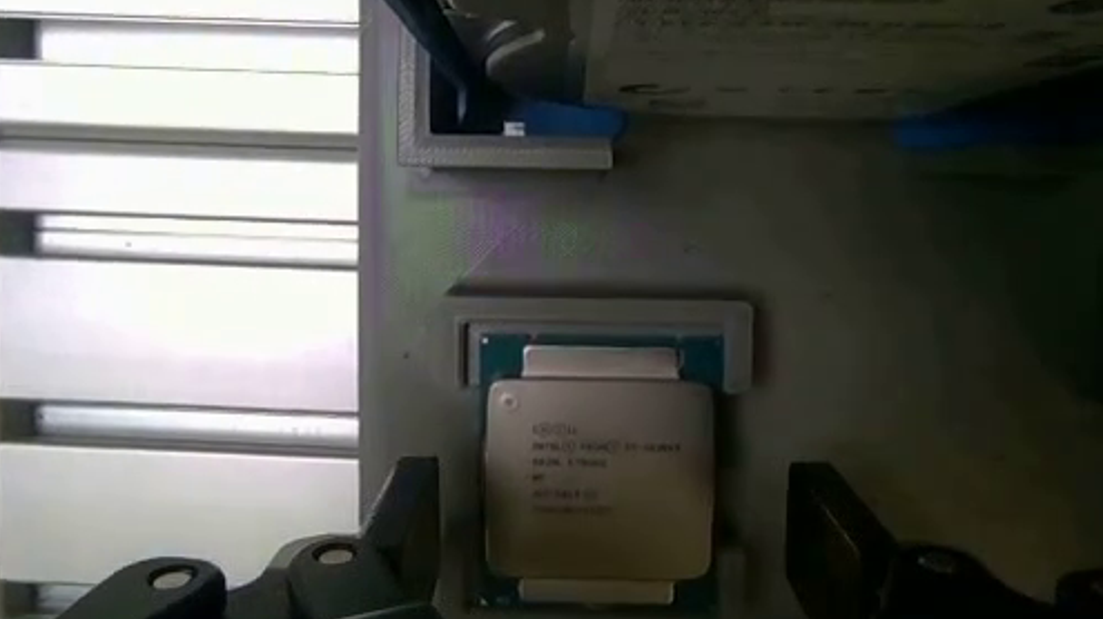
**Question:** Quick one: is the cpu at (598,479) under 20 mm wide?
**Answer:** no

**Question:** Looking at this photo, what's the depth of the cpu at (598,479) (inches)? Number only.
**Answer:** 6.3

